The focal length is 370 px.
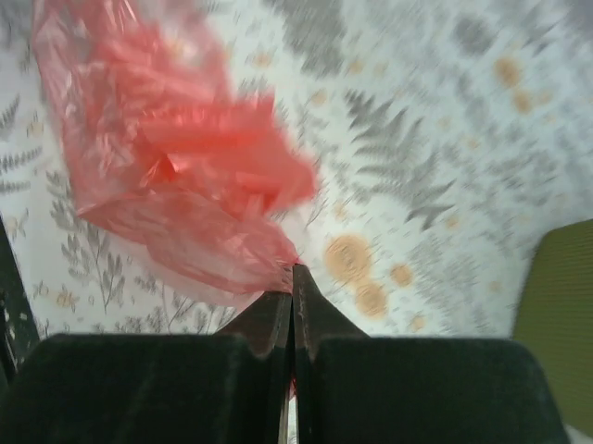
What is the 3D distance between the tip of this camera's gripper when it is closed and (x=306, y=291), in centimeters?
3.9

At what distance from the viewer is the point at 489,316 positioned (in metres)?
0.355

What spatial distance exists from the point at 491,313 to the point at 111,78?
0.401 m

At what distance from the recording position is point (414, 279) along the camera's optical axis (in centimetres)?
33.7

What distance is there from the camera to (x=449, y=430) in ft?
0.094

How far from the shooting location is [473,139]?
15.40 inches

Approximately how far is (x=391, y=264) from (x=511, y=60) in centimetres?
30.8

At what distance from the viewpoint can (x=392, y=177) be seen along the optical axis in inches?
13.83

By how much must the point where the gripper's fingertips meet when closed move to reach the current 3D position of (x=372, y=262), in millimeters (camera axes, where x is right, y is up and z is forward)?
(70, -13, 179)

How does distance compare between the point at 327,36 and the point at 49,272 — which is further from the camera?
the point at 327,36

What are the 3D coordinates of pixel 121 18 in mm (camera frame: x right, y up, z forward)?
(-145, 172, 298)

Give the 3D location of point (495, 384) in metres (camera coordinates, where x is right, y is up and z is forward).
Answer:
(0.017, -0.014, 0.031)

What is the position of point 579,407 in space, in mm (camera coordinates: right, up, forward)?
(232, -149, 295)

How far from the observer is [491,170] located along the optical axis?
391mm

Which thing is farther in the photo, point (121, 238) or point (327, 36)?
point (327, 36)

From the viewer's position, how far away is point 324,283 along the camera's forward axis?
0.311 meters

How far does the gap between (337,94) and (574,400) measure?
0.334 metres

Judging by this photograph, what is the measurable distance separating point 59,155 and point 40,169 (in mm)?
16

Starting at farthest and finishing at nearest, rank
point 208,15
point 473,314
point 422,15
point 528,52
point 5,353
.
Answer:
point 528,52 → point 422,15 → point 473,314 → point 208,15 → point 5,353

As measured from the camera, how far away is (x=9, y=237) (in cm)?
24.9

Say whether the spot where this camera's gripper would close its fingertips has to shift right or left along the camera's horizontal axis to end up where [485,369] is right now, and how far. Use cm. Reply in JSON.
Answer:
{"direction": "right", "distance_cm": 1.8}

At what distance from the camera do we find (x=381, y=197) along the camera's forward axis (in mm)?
343

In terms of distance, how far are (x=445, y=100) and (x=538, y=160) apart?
0.446 feet

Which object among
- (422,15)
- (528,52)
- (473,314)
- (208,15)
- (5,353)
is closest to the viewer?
(5,353)

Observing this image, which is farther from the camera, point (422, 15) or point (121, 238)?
point (422, 15)

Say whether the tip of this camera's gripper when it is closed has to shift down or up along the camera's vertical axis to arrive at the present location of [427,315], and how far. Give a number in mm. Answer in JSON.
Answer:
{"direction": "down", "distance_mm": 64}

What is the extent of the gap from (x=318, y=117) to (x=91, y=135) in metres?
0.192
